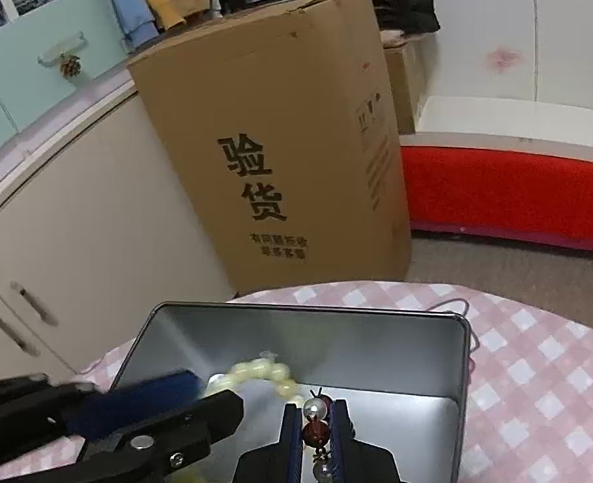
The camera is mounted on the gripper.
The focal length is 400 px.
farther of the spot at <536, 39> and the spot at <541, 363>: The spot at <536, 39>
depth to the spot at <103, 327>: 79.9 centimeters
the spot at <103, 327> → the spot at <103, 265> length: 13.4 centimeters
further back: the spot at <352, 273> or the spot at <524, 428>: The spot at <352, 273>
depth at the spot at <103, 265>: 79.9 centimeters
